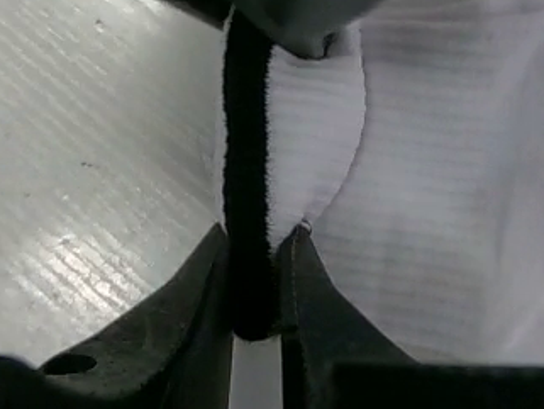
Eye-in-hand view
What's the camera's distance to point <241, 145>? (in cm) The camera is 14.3 cm from point <241, 145>.
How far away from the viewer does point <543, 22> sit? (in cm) Maybe 15.2 cm.
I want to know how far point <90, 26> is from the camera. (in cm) Somewhere near 15.9 cm.
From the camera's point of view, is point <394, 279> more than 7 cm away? Yes.
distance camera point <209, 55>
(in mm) It's about 158 mm away.
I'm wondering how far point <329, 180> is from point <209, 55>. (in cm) approx 4.2 cm
